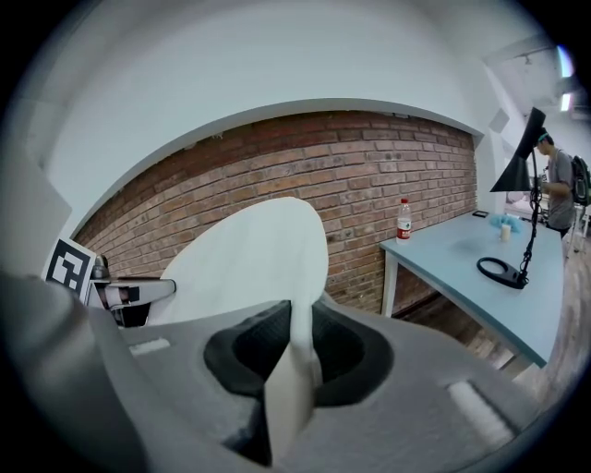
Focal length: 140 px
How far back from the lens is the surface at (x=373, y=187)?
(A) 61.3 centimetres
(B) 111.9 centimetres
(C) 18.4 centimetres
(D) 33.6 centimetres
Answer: A
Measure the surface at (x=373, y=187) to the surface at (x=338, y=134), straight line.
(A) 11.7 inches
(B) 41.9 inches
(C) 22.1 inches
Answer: A
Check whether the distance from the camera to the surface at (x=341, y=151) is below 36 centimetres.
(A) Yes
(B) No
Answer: B
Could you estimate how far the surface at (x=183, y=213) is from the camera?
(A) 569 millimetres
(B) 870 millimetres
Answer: A
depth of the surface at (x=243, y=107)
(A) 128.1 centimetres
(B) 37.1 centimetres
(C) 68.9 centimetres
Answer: B
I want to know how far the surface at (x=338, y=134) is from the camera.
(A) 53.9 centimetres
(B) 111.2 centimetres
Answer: A
